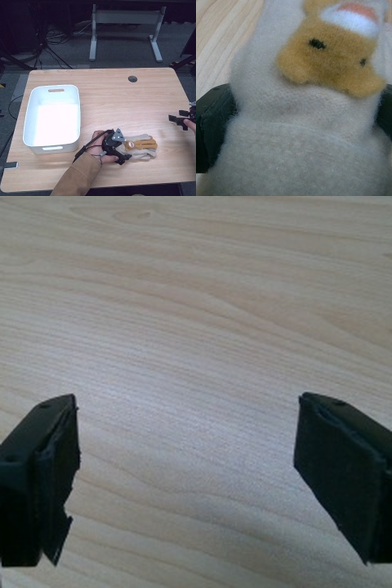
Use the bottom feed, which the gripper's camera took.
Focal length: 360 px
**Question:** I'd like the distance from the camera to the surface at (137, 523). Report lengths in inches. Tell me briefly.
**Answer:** Along the camera's viewing axis, the surface at (137, 523) is 5.6 in out.

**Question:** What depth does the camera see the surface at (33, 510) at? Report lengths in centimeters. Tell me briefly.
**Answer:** The camera is separated from the surface at (33, 510) by 6.5 cm.

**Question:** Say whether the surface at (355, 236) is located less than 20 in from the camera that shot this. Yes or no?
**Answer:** yes

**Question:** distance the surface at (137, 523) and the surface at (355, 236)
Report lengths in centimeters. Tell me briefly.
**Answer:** As the crow flies, the surface at (137, 523) to the surface at (355, 236) is 20.8 cm.

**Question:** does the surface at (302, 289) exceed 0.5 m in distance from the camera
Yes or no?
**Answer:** no

